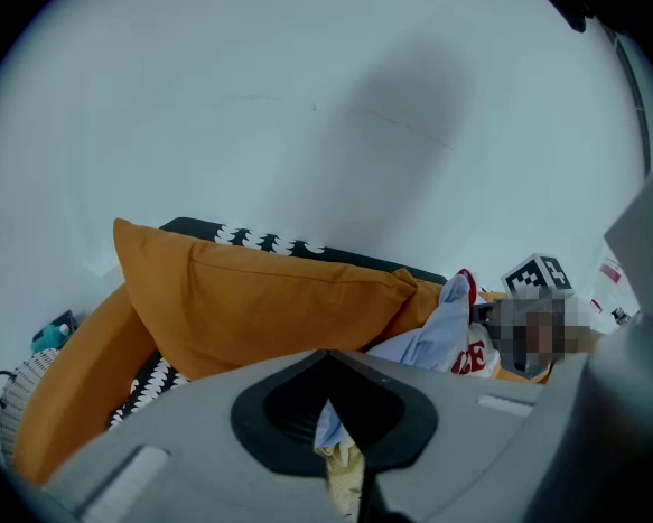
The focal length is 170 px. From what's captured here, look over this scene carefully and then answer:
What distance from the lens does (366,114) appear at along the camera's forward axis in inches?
10.07

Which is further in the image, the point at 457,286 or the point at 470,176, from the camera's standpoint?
the point at 470,176

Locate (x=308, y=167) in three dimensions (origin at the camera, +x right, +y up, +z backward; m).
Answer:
(-0.035, 0.185, -0.308)

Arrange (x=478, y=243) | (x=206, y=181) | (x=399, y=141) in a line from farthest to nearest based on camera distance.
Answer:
(x=478, y=243) → (x=206, y=181) → (x=399, y=141)

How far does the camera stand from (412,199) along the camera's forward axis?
33.1 centimetres

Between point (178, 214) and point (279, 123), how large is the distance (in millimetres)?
333

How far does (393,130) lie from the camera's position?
0.267m

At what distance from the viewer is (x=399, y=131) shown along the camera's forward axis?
26.7 cm

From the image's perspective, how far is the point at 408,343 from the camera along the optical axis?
0.630 feet

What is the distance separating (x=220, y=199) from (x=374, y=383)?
0.427m

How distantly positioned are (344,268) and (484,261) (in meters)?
0.471

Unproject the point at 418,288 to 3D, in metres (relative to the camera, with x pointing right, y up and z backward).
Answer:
(0.128, -0.037, -0.217)

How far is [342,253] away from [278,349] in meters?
0.242

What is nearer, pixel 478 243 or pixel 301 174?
pixel 301 174

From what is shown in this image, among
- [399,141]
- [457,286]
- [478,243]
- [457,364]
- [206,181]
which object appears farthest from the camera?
[478,243]

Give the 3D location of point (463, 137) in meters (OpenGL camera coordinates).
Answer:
(0.285, 0.265, -0.253)

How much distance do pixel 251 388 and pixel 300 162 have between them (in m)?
0.350

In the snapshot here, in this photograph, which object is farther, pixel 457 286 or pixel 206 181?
pixel 206 181

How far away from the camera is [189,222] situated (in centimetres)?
34.6

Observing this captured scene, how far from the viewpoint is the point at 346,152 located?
293 millimetres

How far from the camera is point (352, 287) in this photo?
21.9cm

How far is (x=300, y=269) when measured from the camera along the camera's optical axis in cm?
22.9

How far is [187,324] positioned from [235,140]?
1.137 ft
